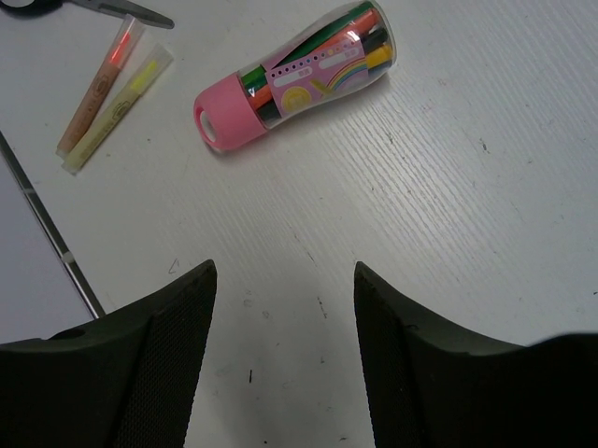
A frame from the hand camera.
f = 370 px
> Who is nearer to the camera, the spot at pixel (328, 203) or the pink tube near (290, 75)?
pink tube near (290, 75)
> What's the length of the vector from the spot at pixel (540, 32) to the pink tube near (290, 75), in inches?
6.7
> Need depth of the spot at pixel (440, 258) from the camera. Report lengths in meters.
0.244
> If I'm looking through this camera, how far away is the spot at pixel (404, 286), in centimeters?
24.7
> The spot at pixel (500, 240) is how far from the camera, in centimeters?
23.9
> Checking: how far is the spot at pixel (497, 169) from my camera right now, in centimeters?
24.0
